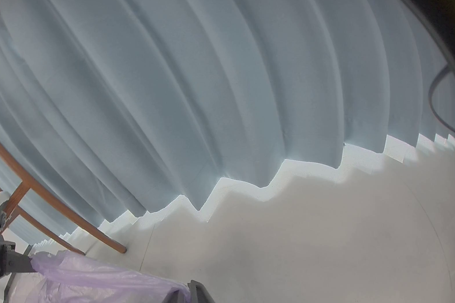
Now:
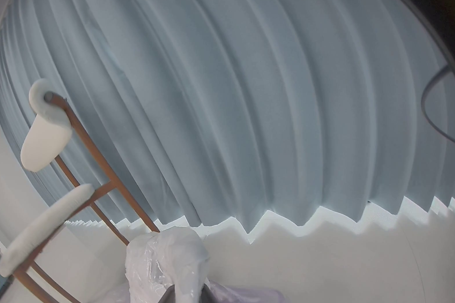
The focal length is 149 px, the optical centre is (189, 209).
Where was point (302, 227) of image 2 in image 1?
[266, 187]
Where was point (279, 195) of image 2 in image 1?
[228, 156]
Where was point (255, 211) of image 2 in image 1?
[201, 181]
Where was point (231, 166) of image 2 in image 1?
[146, 123]
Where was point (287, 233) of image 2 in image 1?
[249, 199]
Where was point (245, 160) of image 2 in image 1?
[169, 115]
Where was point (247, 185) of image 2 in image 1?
[179, 147]
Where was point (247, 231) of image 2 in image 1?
[198, 208]
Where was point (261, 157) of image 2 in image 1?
[193, 110]
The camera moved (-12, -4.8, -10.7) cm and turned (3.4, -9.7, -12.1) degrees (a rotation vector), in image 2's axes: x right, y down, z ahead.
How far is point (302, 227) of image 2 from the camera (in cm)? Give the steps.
In image 1: (266, 187)
Lens distortion: too large to triangulate
Estimated depth ≈ 46.3 cm
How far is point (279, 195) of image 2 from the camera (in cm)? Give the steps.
In image 1: (228, 156)
Lens distortion: too large to triangulate
Estimated depth ≈ 47.5 cm
